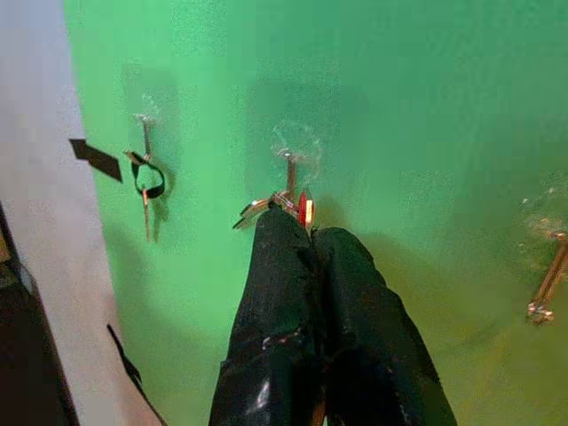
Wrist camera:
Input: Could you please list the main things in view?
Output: Green board, metal hooks, hanging keys, black gripper
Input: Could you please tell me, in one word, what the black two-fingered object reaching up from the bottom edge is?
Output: Gripper
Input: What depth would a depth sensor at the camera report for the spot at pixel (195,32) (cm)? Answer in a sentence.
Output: The depth is 15.4 cm.
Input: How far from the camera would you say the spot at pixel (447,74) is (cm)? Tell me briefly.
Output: Looks like 9.6 cm.
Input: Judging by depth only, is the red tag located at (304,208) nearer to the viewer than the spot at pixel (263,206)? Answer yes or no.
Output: yes
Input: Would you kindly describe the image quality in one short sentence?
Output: The image is somewhat soft and grainy, with blurred fine details.
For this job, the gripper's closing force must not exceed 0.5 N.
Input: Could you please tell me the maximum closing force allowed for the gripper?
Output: 0.5 N
